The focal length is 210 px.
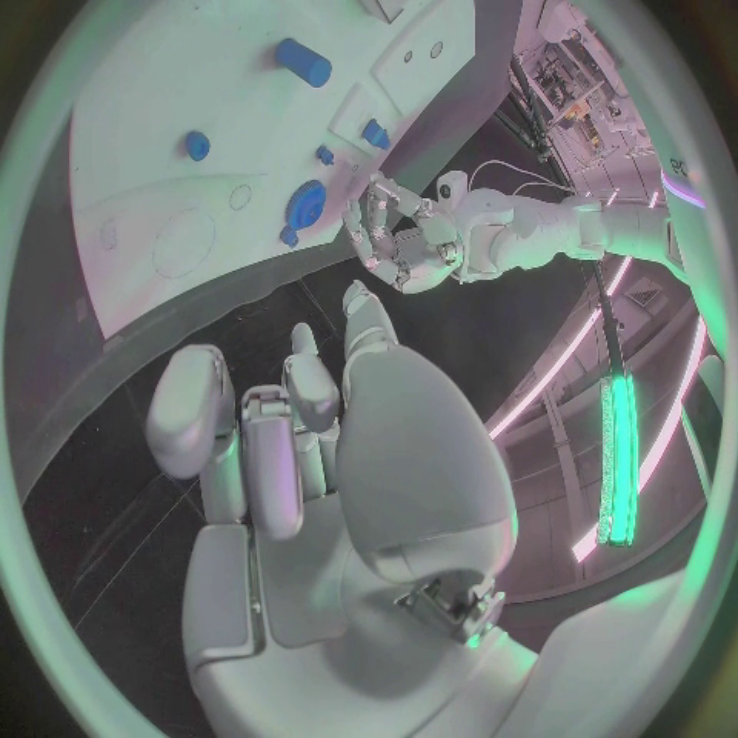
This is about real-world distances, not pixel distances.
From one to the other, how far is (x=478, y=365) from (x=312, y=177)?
1122 mm

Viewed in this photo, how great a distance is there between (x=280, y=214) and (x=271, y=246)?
0.047 m

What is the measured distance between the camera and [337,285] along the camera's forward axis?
2.913 ft

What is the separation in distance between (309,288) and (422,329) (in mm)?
568

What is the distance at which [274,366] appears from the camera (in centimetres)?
74.3

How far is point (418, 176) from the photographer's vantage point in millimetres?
455

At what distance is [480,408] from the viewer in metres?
1.104

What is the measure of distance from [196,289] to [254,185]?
0.122 m

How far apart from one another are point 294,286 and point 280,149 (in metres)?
0.712

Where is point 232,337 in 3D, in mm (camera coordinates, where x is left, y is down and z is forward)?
(446, -88, 636)

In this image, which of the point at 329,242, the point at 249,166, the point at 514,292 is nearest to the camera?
the point at 249,166

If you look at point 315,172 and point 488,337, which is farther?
point 488,337

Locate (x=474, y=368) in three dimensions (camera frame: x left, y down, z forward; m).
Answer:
(-0.631, -0.004, 1.058)

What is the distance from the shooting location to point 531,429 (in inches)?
84.63

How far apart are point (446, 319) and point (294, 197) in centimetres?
94.6

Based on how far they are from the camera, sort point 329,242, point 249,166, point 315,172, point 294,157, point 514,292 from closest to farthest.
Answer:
1. point 249,166
2. point 294,157
3. point 315,172
4. point 329,242
5. point 514,292

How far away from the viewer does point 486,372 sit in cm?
106.1

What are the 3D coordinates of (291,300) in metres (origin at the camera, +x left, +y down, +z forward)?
(0.286, -0.224, 0.801)

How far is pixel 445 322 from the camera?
1005mm

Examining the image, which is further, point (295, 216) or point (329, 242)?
point (329, 242)

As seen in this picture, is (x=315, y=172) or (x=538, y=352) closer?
(x=315, y=172)

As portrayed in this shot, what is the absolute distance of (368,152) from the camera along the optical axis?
23.4 cm

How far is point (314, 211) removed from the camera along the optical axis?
0.794 ft
